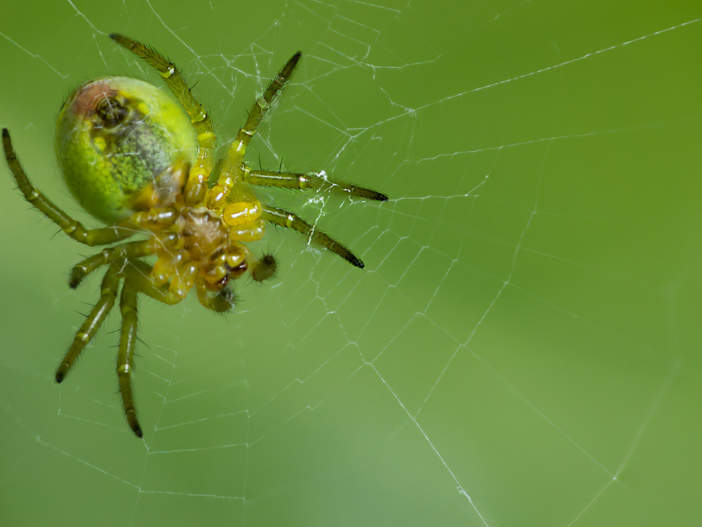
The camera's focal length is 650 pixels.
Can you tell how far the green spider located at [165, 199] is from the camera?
1.8 centimetres
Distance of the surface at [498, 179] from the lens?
2.2 centimetres
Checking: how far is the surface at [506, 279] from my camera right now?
2.2 centimetres
